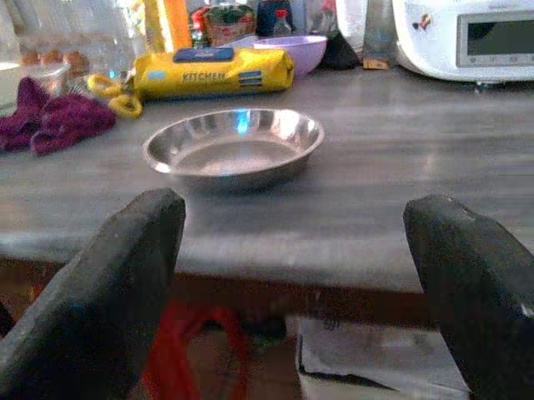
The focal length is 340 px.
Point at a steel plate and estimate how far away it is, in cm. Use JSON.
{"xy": [234, 146], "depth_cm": 34.5}
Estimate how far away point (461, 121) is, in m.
0.384
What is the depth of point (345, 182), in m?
0.279
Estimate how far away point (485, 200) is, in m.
0.239
